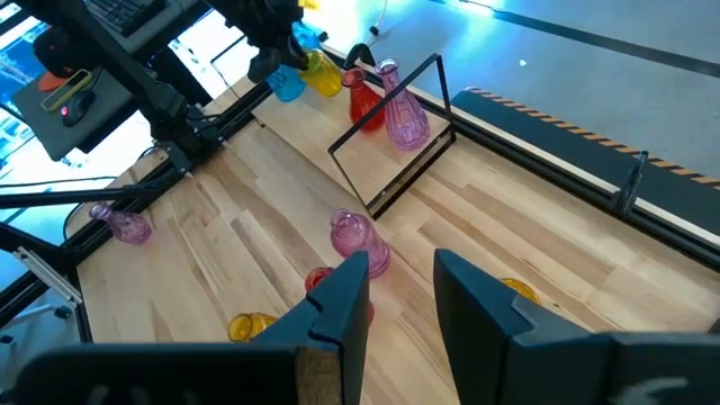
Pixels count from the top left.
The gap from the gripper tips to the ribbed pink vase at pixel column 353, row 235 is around 36.8 centimetres.
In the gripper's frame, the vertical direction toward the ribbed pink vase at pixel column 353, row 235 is down.
